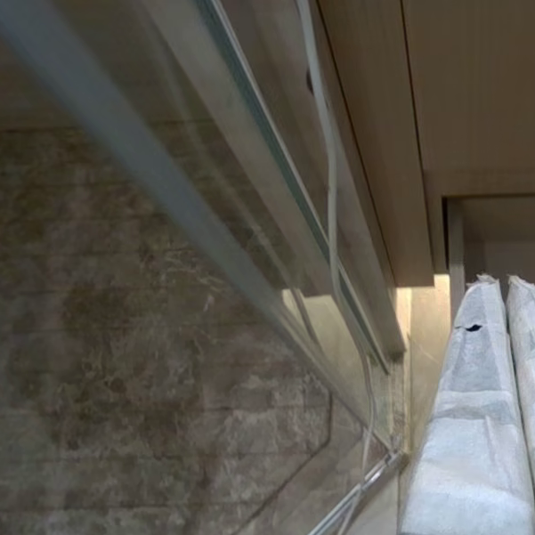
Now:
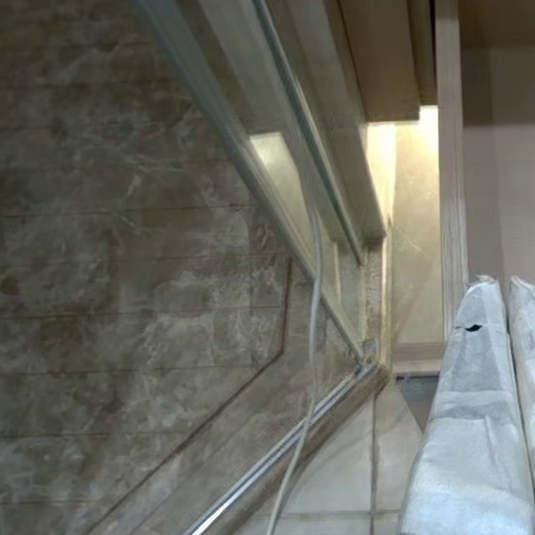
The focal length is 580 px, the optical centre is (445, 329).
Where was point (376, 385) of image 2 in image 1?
[401, 465]
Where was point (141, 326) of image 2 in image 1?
[221, 419]
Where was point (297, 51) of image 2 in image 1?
[359, 278]
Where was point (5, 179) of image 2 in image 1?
[107, 296]
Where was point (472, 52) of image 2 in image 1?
[473, 242]
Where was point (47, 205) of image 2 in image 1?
[141, 318]
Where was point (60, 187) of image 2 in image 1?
[151, 303]
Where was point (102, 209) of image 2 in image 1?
[185, 322]
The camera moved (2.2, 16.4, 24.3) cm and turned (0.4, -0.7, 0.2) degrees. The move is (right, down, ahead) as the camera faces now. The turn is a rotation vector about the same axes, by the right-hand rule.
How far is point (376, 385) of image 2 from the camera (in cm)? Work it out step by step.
Same point in image 1: (401, 465)
Lens distortion: small
Without the rotation = (401, 465) rotated by (-0.4, 0.7, -0.2) degrees = (409, 469)
Parallax in y = 469 - 385 = 84 px
Pixels from centre = 469 - 329 = 140 px
Depth = (focal length * move down - pixels from centre * move ahead) / parallax = (580 * 16.4 - 140 * 24.3) / 84 = (9512 - 3402) / 84 = 6110 / 84 = 72.7 cm
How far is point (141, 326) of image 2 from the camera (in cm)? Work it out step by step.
Same point in image 1: (221, 419)
Lens distortion: small
Without the rotation = (221, 419) rotated by (-0.4, 0.7, -0.2) degrees = (229, 423)
Parallax in y = 423 - 326 = 97 px
Pixels from centre = 423 - 329 = 94 px
Depth = (focal length * move down - pixels from centre * move ahead) / parallax = (580 * 16.4 - 94 * 24.3) / 97 = (9512 - 2284.2) / 97 = 7227.8 / 97 = 74.5 cm
